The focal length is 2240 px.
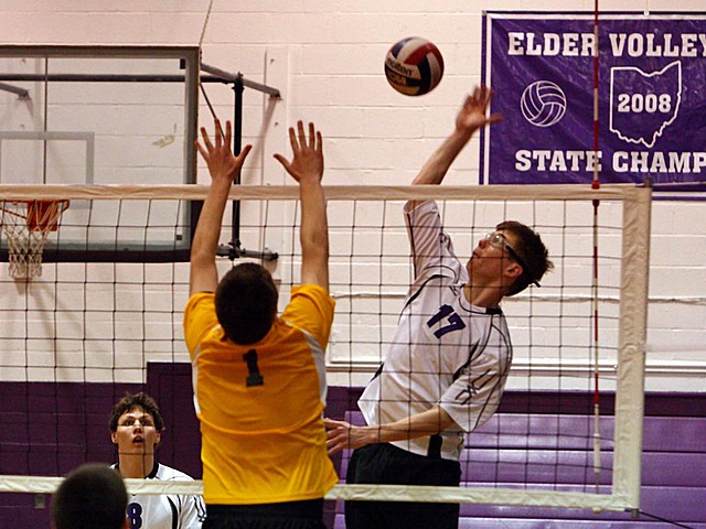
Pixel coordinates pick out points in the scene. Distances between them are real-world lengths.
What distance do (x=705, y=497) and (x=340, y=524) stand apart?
96.3 inches

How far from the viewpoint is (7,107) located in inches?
573

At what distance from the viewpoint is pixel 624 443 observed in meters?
9.14

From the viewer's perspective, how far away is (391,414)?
9.09 m

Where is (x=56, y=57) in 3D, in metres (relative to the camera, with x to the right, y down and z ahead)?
(-1.93, -1.35, 14.58)

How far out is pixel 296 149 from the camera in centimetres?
774

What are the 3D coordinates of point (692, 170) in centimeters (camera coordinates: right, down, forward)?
(245, -68, 1612)

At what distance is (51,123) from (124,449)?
309 centimetres

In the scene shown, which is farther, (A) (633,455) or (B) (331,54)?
(B) (331,54)

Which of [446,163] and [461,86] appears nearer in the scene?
[446,163]

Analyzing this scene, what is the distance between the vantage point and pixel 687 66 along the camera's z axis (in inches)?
639

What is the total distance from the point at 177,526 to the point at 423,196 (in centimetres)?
340

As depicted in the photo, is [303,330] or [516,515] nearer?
[303,330]

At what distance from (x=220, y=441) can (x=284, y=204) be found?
30.3 ft

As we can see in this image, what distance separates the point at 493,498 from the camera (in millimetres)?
9006

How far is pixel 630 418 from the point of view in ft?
29.9

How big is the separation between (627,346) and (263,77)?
26.2 ft

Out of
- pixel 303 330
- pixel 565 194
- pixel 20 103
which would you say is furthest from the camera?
pixel 20 103

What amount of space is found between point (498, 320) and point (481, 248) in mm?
309

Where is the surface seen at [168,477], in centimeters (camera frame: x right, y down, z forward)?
(-97, 113, 1179)

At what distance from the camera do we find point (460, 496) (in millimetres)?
8882

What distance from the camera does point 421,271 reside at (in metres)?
9.35

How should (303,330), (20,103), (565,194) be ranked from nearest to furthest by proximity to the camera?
(303,330) < (565,194) < (20,103)
